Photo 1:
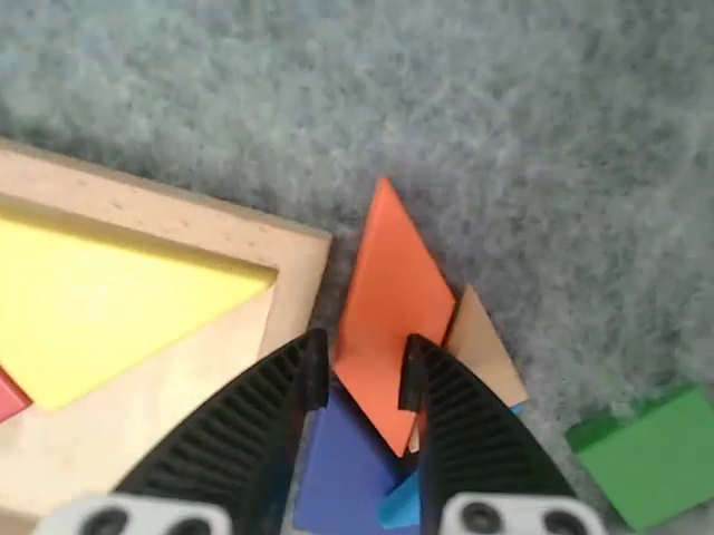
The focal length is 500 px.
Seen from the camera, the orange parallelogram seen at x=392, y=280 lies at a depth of 0.12m.
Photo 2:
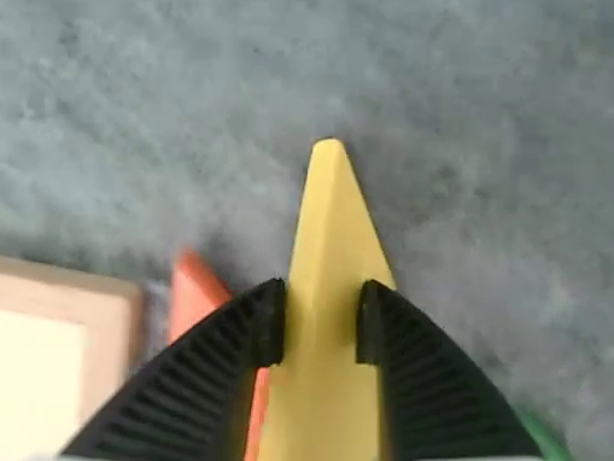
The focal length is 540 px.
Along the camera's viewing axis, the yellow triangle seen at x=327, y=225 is 0.12m out.
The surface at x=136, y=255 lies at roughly 0.13m from the camera.
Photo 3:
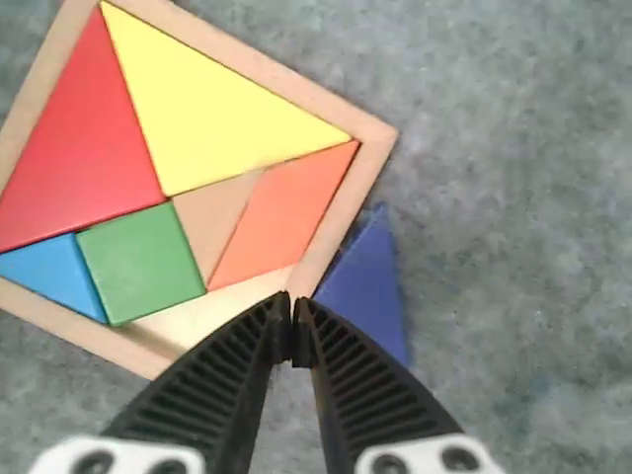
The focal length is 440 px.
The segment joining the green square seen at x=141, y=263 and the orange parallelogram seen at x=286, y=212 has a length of 0.05m.
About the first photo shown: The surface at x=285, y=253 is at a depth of 0.11m.
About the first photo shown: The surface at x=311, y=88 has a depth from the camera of 0.11m.
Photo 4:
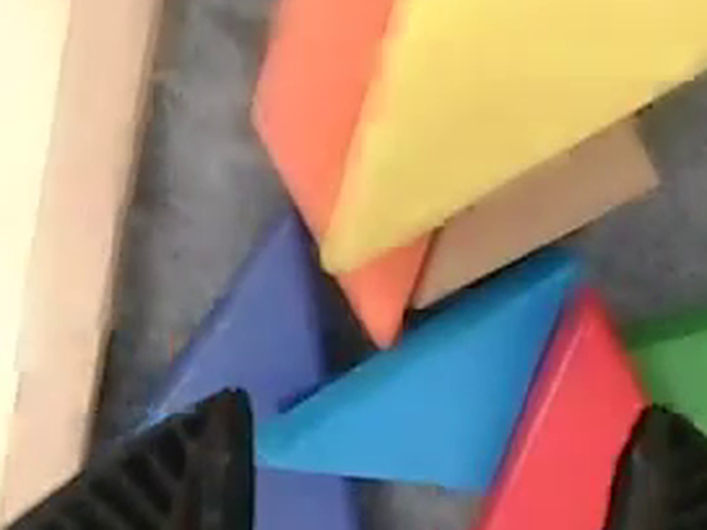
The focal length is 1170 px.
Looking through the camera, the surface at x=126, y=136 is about 0.14m away.
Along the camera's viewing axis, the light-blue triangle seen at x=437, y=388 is 0.15m out.
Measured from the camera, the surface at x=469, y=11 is 0.13m away.
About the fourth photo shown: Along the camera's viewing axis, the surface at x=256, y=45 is 0.14m out.
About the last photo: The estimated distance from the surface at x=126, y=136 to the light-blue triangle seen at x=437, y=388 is 0.05m.
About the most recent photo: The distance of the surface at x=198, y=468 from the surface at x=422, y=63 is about 0.05m.
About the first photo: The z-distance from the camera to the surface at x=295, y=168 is 0.11m.
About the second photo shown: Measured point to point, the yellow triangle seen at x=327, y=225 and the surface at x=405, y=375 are 0.04m apart.
